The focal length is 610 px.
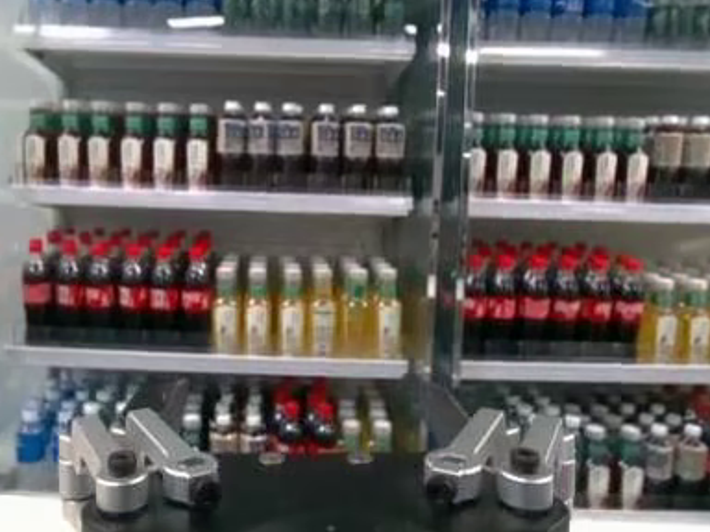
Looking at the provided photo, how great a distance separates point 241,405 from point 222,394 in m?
0.07

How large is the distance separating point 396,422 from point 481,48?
0.86 metres

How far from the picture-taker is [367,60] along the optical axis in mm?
1400

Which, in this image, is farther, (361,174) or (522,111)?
(522,111)

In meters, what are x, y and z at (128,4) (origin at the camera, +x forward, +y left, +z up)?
(1.332, 0.522, 0.605)

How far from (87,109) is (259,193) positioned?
18.26 inches

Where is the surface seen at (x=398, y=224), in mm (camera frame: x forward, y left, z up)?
(1498, -98, 101)

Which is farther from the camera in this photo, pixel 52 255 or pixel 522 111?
pixel 522 111

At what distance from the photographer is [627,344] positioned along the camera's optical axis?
4.873ft

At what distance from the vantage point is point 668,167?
1474 millimetres

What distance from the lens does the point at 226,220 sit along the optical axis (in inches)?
63.01

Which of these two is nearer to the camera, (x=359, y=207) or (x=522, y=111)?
(x=359, y=207)

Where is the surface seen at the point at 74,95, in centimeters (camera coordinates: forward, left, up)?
(152.7, 74.7, 45.6)

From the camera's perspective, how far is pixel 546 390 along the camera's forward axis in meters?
1.67

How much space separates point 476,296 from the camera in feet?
4.63

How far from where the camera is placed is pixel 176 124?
1350 mm

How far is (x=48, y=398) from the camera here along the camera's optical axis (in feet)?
4.53

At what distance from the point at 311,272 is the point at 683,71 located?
3.110 ft

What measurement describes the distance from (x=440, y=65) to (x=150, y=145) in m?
0.66

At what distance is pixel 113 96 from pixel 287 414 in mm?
945

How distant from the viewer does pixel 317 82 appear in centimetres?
161.0
